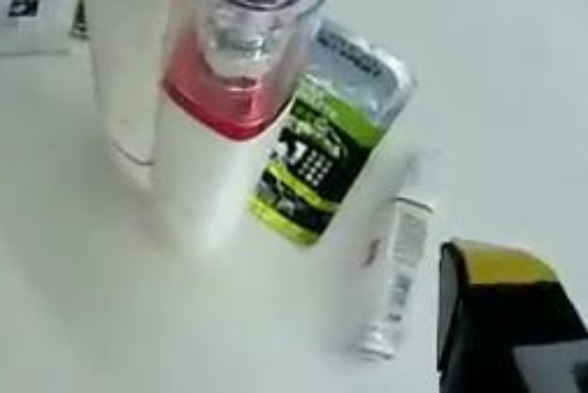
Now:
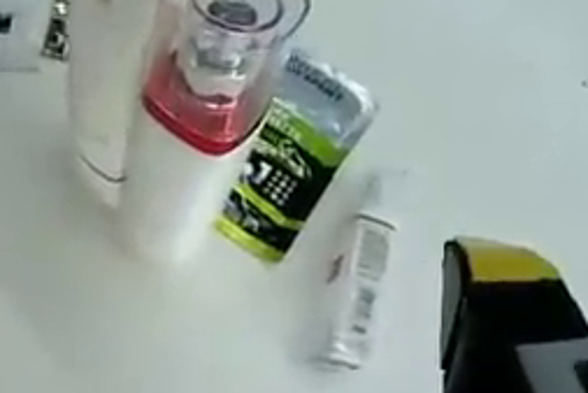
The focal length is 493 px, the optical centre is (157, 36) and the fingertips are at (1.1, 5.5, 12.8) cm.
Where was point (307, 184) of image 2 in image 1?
[343, 165]
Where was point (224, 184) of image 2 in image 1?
[254, 168]
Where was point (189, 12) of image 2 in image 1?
out of view
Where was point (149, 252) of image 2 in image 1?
[180, 238]
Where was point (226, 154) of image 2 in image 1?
[252, 139]
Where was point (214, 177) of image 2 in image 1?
[243, 162]
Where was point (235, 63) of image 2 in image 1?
[258, 44]
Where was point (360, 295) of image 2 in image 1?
[396, 281]
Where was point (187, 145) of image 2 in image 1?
[210, 130]
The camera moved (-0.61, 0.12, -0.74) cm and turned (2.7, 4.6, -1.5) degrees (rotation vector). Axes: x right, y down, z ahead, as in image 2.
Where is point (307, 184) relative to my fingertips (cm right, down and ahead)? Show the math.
In image 1: (343, 165)
Lens distortion: too large to triangulate
Estimated depth ≈ 28.0 cm
Right of the camera ≈ 9.1 cm
Down from the camera ≈ 9.0 cm
From the fingertips = (right, down, depth) − fingertips = (9.1, 9.0, 28.0) − (1.1, 5.5, 12.8) = (8.0, 3.5, 15.2) cm
Between the fingers? no
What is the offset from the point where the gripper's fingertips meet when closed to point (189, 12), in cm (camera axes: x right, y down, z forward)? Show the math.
In image 1: out of view, so can't triangulate
Estimated depth ≈ 14.1 cm
Right of the camera = (x − centre x) × depth ÷ focal length = (189 − 157) × 14.1 ÷ 493 = 0.9 cm
Down from the camera = (y − centre y) × depth ÷ focal length = (12 − 36) × 14.1 ÷ 493 = -0.7 cm
From the fingertips = (right, down, depth) − fingertips = (0.9, -0.7, 14.1) − (1.1, 5.5, 12.8) = (-0.2, -6.2, 1.3) cm
Between the fingers? no
